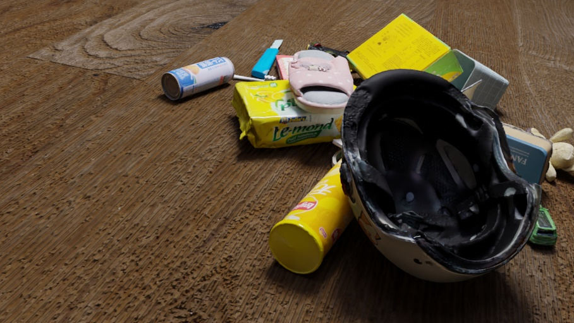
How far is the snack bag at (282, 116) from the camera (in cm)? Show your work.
Edge pixels: (238, 119), (342, 114)
True size parallel to the image plane ≈ 18.0 cm
Size in the image = √((342 - 238)² + (119 - 114)²) = 104 px
Focal length ≈ 580 px
Distance = focal length × true size / size in the image = 580 × 18.0 / 104 = 100.4 cm
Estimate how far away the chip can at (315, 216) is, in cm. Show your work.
Edge pixels: (340, 158), (292, 272)
True size parallel to the image plane ≈ 16.4 cm
Size in the image = √((340 - 292)² + (272 - 158)²) = 124 px
Distance = focal length × true size / size in the image = 580 × 16.4 / 124 = 76.7 cm
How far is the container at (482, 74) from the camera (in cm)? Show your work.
Edge pixels: (451, 50), (508, 85)
True size parallel to the image plane ≈ 13.5 cm
Size in the image = √((508 - 451)² + (85 - 50)²) = 67 px
Distance = focal length × true size / size in the image = 580 × 13.5 / 67 = 116.9 cm
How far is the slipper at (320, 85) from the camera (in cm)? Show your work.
Edge pixels: (288, 81), (353, 81)
True size parallel to the image plane ≈ 11.3 cm
Size in the image = 353 - 288 = 65 px
Distance = focal length × true size / size in the image = 580 × 11.3 / 65 = 100.8 cm
